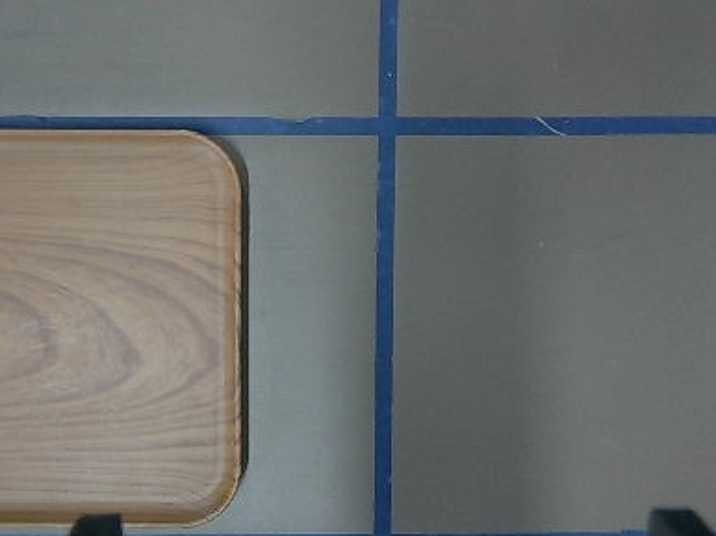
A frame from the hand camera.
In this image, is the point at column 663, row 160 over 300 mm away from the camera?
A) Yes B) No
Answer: A)
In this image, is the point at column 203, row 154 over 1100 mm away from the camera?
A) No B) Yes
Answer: A)
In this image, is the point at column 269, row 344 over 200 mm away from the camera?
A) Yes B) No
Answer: A)
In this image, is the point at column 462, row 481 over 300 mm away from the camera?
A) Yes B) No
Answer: A)
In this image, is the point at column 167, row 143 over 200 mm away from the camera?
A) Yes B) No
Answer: A)
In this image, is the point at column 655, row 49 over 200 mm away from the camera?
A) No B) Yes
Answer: B)
